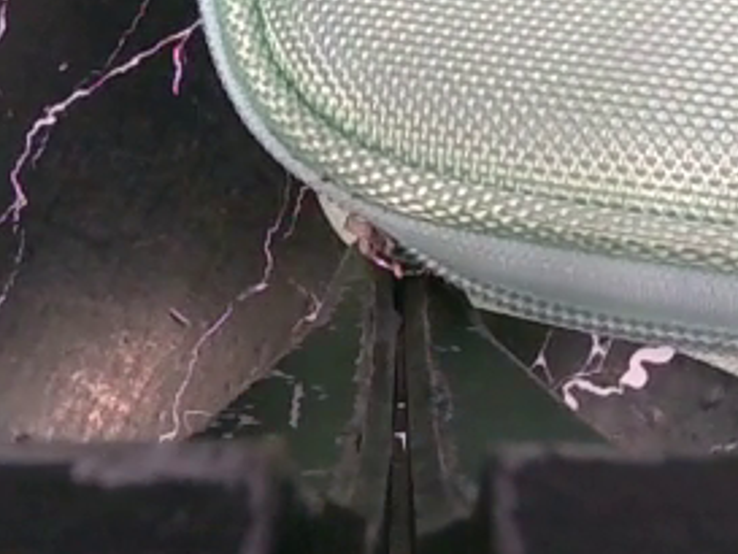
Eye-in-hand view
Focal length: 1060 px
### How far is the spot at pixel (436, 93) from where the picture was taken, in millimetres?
125 mm

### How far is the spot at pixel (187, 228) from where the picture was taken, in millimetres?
215 mm

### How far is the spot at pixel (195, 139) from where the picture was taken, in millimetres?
217 mm

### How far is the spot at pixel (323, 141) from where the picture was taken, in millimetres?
126 mm

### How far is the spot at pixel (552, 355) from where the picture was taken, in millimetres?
207 mm

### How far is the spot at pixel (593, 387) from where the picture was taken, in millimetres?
206 mm

